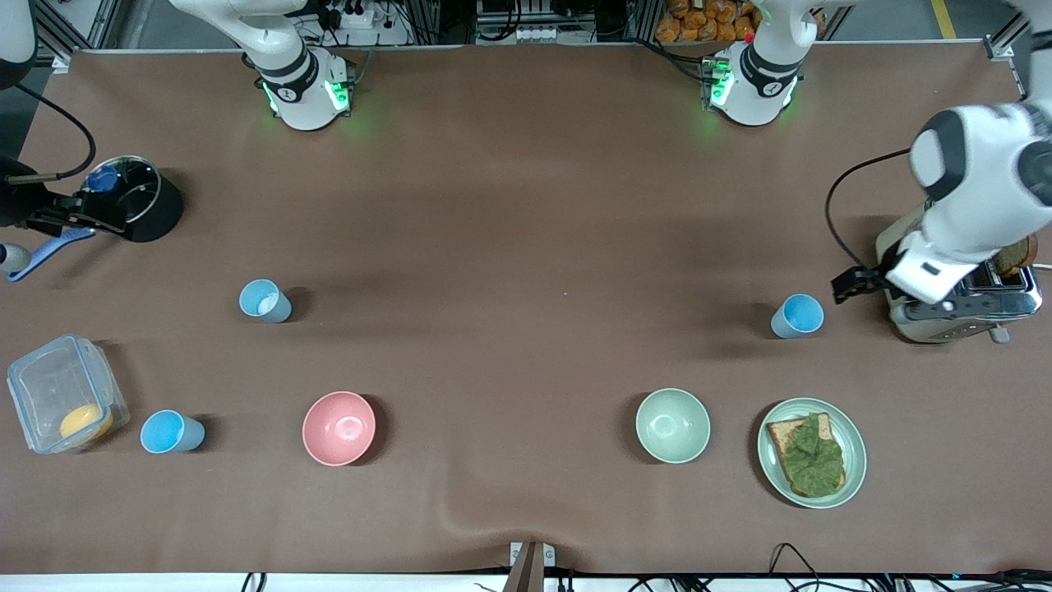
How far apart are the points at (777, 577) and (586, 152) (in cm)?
92.0
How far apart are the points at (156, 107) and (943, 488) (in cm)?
186.6
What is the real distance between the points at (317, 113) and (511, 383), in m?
0.769
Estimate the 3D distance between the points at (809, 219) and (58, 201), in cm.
127.0
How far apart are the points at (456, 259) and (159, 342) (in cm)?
62.8
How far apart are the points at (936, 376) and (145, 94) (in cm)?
186.5
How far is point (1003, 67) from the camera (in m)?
1.317
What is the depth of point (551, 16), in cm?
211.8
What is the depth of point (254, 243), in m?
1.181
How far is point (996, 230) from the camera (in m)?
0.584
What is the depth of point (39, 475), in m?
1.020
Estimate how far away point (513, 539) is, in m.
0.949
